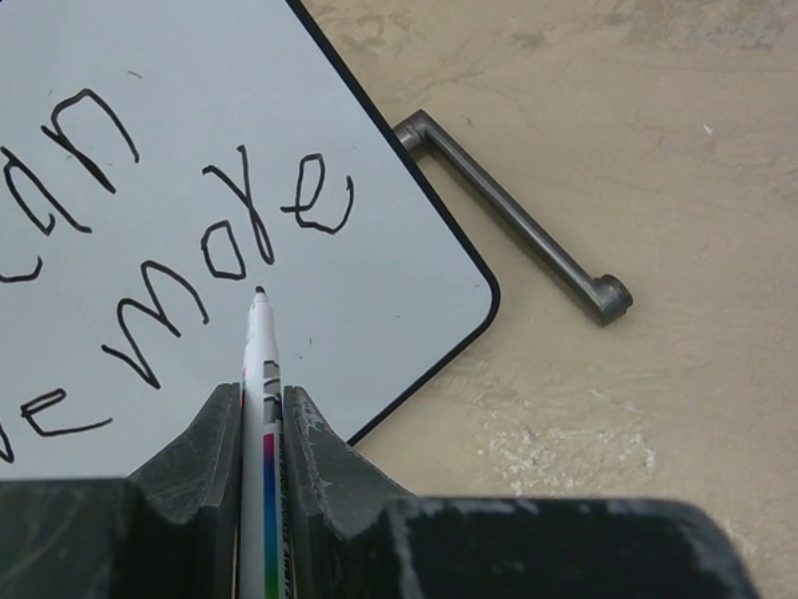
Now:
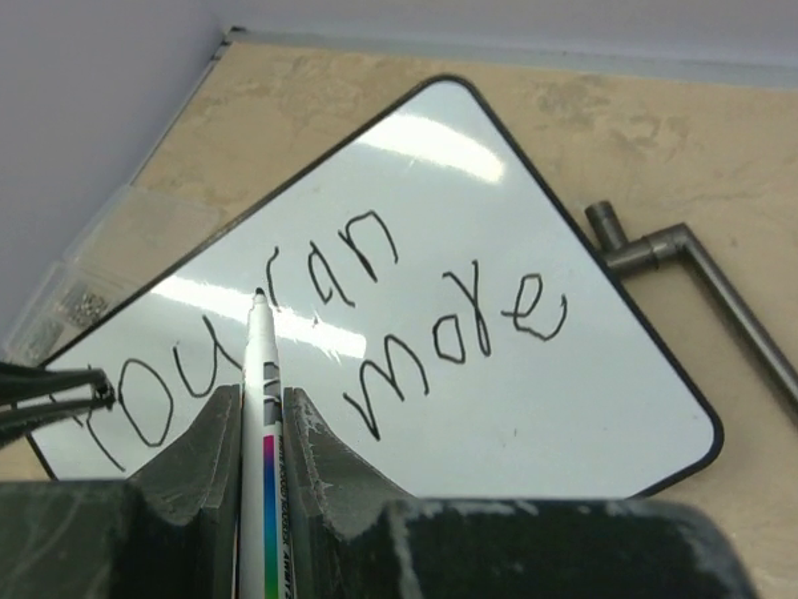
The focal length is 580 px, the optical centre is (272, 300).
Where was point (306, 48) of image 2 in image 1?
out of view
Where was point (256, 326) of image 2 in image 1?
moved
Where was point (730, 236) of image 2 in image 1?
[465, 115]
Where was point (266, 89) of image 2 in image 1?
out of view
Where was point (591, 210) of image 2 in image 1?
hidden
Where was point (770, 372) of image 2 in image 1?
[522, 235]
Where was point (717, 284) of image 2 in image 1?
[461, 161]
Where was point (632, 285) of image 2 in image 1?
hidden
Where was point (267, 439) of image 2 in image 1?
moved
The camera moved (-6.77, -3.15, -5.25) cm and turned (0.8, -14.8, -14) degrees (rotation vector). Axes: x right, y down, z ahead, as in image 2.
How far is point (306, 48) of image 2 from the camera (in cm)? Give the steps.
In image 1: out of view, so can't triangulate
Depth by eye ~ 76.6 cm
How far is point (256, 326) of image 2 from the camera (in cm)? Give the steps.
In image 1: it moved, so can't triangulate
Depth by eye ~ 17.0 cm
